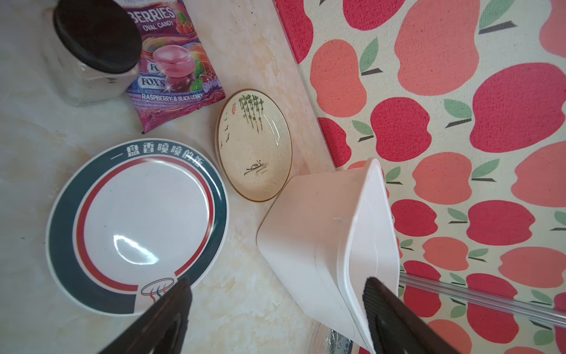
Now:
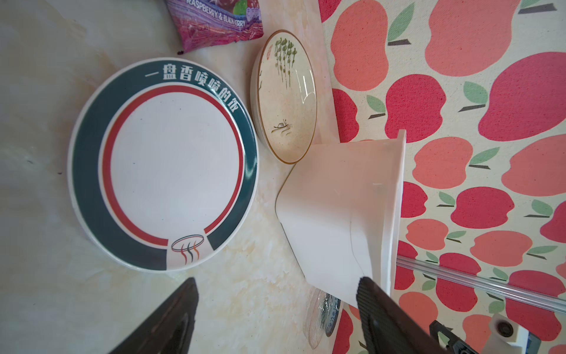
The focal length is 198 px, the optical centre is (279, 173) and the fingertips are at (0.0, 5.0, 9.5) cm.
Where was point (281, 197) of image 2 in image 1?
[262, 231]
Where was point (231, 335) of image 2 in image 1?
out of view
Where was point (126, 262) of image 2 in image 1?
[94, 309]
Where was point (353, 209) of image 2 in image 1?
[317, 243]
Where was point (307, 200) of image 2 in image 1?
[281, 234]
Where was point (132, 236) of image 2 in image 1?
[102, 286]
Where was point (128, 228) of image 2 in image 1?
[99, 279]
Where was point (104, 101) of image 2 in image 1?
[77, 183]
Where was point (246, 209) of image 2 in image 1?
[216, 250]
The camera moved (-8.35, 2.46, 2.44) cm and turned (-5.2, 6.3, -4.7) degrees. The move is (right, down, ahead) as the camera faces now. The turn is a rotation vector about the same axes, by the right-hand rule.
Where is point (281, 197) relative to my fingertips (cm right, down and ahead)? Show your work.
Same point in image 1: (262, 231)
Lens distortion: small
With the camera's turn undone = (262, 231) rotated by (5.2, -6.3, 4.7) degrees = (236, 210)
Parallax in x = 236 - 281 = -45 px
Pixels from centre = 236 - 279 = -43 px
Depth = (focal length * move right - pixels from centre * move ahead) / parallax = (198 * (-8.35) - (-43) * 2.44) / (-45) = (-1653.3 - (-104.92)) / (-45) = -1548.38 / (-45) = 34.4 cm
Right of the camera ~ 0.4 cm
Down from the camera ~ 3.8 cm
From the fingertips = (right, down, depth) - fingertips = (0.4, 3.8, 34.4) - (0.0, 5.0, 9.5) = (0.4, -1.2, 24.9) cm
If I closed now, would that point be between the fingertips? no
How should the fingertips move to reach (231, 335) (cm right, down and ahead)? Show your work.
Same point in image 1: out of view, so can't triangulate
Estimated depth ~ 27.3 cm
Right of the camera ~ -6.6 cm
Down from the camera ~ 21.0 cm
From the fingertips = (right, down, depth) - fingertips = (-6.6, 21.0, 27.3) - (0.0, 5.0, 9.5) = (-6.6, 16.0, 17.8) cm
If I closed now, would that point be between the fingertips? no
